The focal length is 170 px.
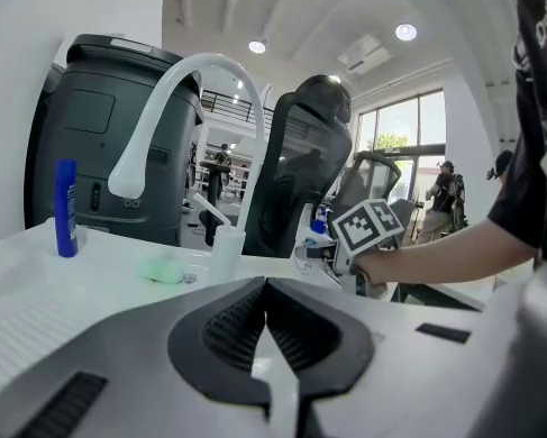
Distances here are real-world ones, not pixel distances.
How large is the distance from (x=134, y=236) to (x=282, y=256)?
53.5 cm

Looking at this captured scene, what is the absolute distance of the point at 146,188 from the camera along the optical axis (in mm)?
447

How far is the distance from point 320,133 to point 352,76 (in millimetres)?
6318

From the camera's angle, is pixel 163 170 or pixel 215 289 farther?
pixel 163 170

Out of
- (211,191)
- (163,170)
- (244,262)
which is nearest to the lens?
(244,262)

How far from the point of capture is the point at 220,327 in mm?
69

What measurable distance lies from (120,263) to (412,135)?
242.68 inches

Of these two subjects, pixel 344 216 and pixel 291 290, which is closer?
pixel 291 290

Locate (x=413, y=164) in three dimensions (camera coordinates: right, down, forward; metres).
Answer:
(4.040, -1.421, 3.929)

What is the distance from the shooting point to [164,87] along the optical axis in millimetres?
99

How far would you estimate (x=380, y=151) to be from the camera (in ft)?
16.162

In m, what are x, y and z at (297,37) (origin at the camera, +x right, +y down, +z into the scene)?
(0.760, -5.110, 3.212)

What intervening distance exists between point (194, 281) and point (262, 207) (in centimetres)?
39.6

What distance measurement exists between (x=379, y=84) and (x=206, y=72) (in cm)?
561.6

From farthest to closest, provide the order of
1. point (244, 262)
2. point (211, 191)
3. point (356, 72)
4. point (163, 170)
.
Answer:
point (356, 72) → point (211, 191) → point (163, 170) → point (244, 262)

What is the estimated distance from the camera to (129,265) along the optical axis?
26.0 cm

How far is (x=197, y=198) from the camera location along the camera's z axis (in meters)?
0.267

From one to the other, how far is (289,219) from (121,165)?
0.615 meters

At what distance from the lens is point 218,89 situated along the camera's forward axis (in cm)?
461.7

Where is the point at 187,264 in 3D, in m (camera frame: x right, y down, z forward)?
(-0.177, 0.098, 0.327)

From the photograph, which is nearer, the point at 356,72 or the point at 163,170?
the point at 163,170

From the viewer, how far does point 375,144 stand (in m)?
5.078

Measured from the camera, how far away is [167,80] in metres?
0.099
